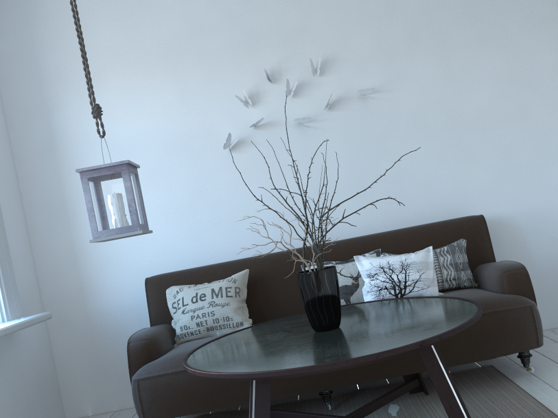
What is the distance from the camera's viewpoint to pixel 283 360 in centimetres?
221

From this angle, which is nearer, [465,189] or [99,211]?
[99,211]

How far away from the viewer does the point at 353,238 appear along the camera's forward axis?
3.76 metres

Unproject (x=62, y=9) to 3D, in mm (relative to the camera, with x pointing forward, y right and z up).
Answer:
(4057, -1399, 1287)

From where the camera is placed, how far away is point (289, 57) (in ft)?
13.1

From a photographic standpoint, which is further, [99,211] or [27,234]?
[27,234]

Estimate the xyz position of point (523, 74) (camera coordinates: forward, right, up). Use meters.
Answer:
(3.93, 1.58, 0.87)

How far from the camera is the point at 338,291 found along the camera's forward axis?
2631mm

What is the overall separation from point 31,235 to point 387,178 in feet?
7.70

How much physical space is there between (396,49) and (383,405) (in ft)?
7.52

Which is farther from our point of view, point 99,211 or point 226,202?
point 226,202

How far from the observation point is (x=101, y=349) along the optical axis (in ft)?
13.1

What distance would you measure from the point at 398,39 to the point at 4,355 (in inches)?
120

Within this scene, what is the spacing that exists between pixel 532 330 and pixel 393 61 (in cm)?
192

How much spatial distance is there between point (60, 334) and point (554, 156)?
135 inches

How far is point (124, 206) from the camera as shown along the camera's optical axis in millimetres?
2639

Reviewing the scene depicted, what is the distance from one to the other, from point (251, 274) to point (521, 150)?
75.6 inches

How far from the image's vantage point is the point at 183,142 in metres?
4.01

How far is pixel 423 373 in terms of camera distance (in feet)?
11.3

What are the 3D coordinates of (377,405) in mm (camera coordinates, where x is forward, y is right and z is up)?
(2758, 454, -907)

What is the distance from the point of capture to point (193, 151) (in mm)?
4003
